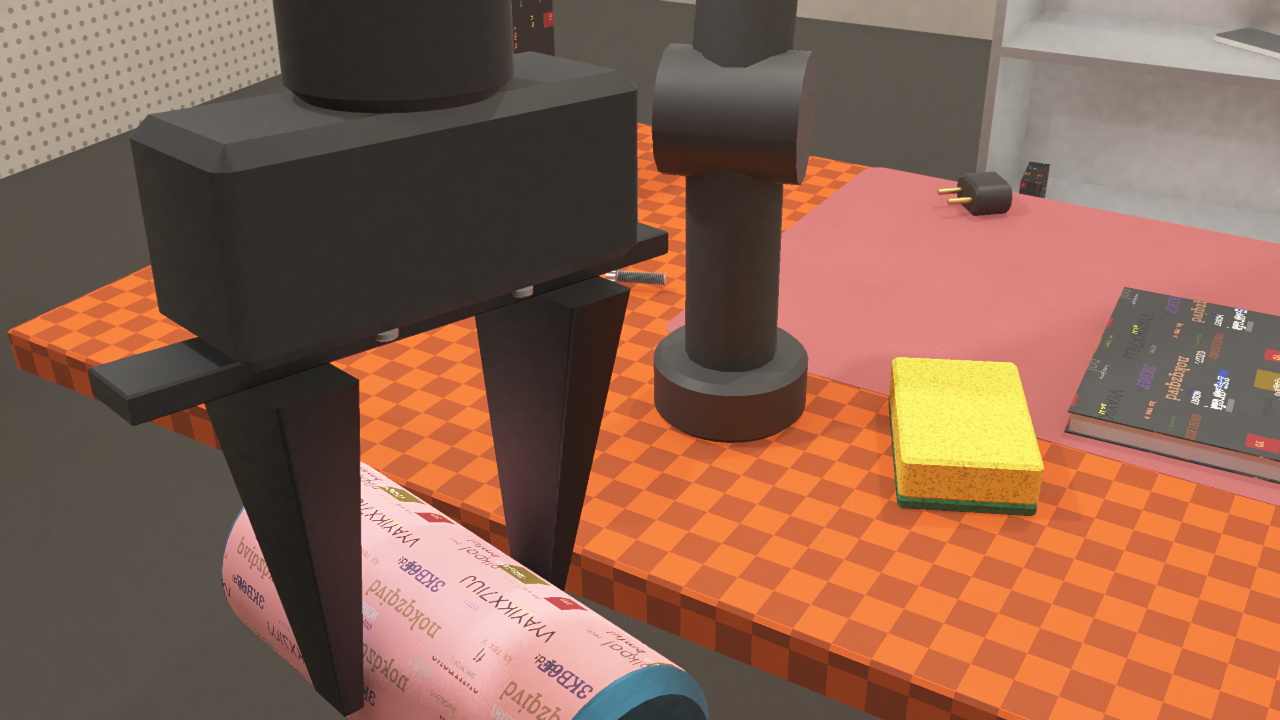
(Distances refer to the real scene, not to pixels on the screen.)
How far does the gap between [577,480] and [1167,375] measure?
0.487 meters

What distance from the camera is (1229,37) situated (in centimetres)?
169.9

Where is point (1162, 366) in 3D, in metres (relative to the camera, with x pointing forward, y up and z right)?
(0.691, -0.004, 0.288)

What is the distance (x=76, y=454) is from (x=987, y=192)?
1.449 m

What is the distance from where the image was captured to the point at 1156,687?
1.634ft

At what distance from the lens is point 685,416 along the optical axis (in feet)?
2.143

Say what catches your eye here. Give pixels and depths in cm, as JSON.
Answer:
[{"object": "bolt", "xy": [637, 277], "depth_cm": 80.5}, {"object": "sponge", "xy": [962, 437], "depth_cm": 60.4}]

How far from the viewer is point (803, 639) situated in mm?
528

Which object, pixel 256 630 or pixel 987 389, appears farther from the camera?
pixel 987 389

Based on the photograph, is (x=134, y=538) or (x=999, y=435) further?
(x=134, y=538)

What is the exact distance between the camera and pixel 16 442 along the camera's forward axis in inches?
73.38

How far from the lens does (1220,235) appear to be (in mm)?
873

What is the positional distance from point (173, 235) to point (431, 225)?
47 millimetres

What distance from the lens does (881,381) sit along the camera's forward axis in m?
0.707

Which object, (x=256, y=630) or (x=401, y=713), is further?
(x=256, y=630)

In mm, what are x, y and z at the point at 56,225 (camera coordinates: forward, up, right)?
(2577, 277, -1201)

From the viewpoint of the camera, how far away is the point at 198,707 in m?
1.388

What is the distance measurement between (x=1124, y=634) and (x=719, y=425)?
0.717ft
